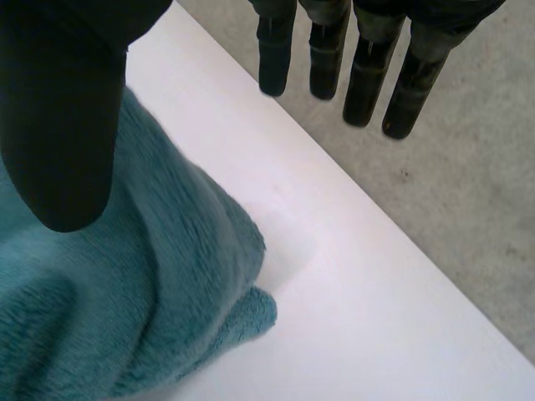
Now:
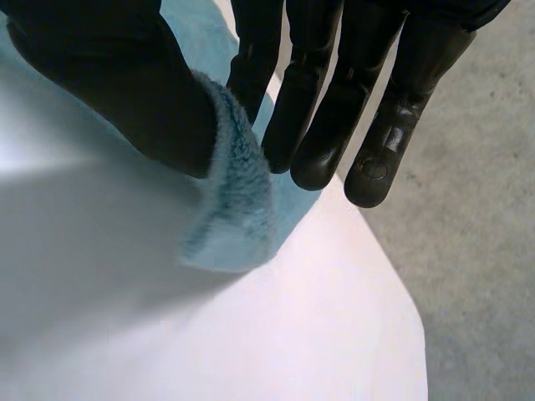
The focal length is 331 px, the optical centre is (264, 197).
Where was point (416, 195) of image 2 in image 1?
[523, 269]
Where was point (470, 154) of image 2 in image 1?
out of view
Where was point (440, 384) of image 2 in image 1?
out of view
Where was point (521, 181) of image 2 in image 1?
out of view
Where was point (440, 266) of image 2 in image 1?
out of view
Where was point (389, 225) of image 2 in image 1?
[499, 302]
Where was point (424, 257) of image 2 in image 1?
out of view
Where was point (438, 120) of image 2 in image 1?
[527, 191]
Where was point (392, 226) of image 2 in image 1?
[503, 303]
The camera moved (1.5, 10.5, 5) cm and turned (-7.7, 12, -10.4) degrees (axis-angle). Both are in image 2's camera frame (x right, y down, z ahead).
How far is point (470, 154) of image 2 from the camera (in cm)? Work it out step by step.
Same point in image 1: out of view, so can't triangulate
Estimated depth ≈ 51.3 cm
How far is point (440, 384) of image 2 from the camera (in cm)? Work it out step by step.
Same point in image 1: out of view, so can't triangulate
Estimated depth ≈ 61.9 cm
